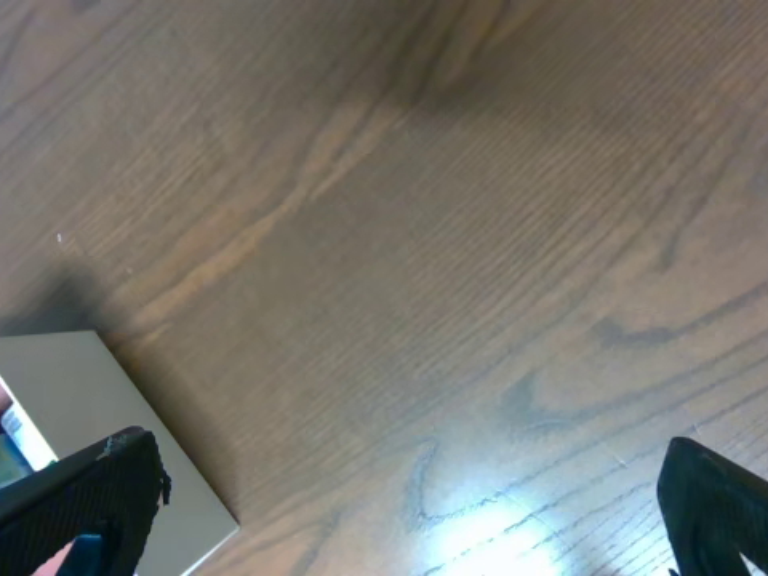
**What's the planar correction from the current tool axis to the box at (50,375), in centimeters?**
Go 23.0 centimeters to the left and 12.0 centimeters down.

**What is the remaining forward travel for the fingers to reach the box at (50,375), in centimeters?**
Around 20.6 centimeters forward.

